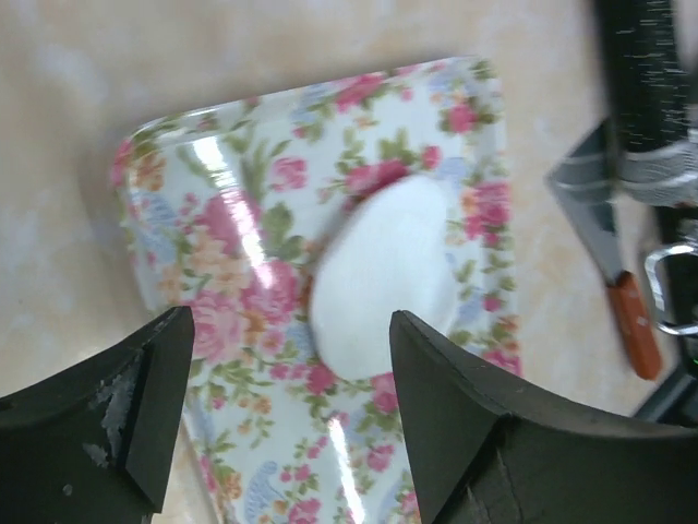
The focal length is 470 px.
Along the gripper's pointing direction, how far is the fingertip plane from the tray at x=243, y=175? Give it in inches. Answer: 3.1 in
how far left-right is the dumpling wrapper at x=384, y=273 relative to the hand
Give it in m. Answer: 0.049 m right
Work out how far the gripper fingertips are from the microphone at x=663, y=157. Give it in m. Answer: 0.332 m
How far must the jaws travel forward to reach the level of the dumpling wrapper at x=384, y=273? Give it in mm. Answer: 70 mm
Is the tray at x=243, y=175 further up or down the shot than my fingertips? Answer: Up
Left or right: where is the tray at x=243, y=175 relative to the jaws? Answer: Left
